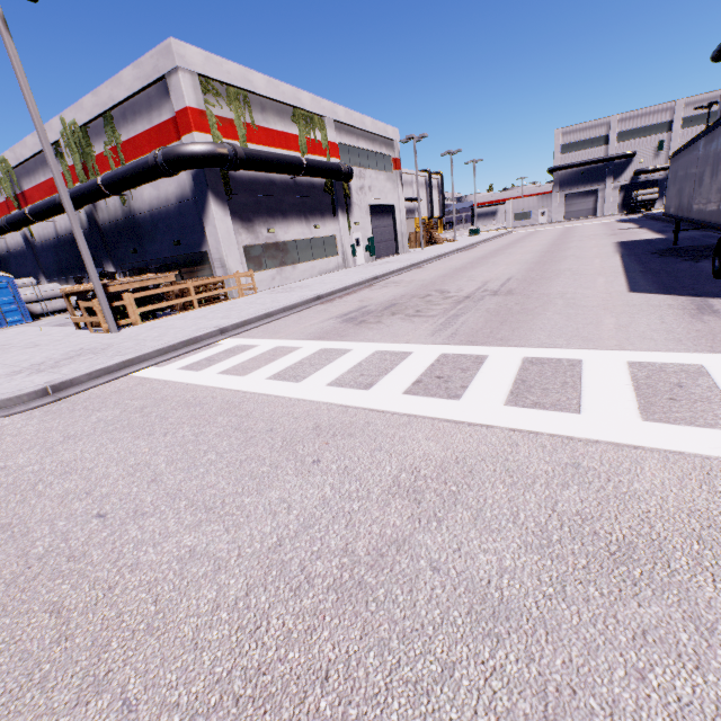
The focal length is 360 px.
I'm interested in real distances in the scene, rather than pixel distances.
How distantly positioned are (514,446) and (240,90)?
73.1 feet

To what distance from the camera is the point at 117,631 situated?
7.88 ft

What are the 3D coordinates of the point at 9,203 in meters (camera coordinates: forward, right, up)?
(27.73, -27.00, 12.09)

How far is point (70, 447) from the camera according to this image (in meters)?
5.10

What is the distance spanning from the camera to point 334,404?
17.3 ft

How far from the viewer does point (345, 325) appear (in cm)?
1011

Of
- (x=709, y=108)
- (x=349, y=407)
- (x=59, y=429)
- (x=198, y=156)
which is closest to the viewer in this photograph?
(x=349, y=407)

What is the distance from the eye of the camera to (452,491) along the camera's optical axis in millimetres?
3227

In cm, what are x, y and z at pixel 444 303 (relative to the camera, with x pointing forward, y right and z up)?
(1105, 257, 174)

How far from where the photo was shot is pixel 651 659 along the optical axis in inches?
73.3

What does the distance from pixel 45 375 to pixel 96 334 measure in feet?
17.9

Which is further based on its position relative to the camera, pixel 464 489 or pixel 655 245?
pixel 655 245

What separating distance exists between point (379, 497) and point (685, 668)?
82.6 inches

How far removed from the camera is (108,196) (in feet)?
65.2

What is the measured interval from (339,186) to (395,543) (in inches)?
1073

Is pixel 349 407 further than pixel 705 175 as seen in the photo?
No

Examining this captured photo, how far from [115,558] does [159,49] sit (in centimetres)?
2081

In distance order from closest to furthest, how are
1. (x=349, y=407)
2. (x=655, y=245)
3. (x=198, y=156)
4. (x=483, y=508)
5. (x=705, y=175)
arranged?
(x=483, y=508) < (x=349, y=407) < (x=705, y=175) < (x=198, y=156) < (x=655, y=245)

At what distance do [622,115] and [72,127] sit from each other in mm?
73563

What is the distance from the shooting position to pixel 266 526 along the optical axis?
313 cm

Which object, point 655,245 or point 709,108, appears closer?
point 655,245

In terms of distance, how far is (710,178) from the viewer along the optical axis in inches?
414

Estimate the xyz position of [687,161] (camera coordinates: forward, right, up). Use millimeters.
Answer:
(13734, 12468, 7575)
